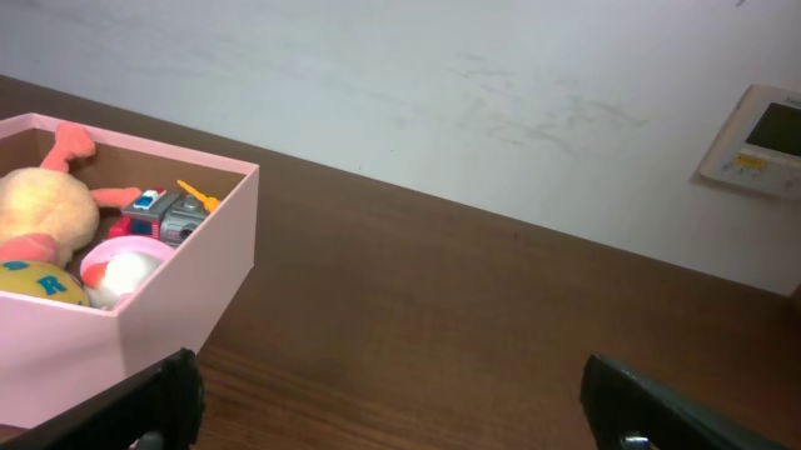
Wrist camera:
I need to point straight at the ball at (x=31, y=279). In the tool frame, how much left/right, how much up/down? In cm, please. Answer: You'd move 19.7 centimeters left and 4.6 centimeters down.
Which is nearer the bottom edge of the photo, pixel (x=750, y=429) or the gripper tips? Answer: Pixel (x=750, y=429) is closer to the bottom edge than the gripper tips.
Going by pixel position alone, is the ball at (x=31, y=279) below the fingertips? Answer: No.
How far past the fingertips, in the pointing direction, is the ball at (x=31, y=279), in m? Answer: About 0.111 meters, forward only.
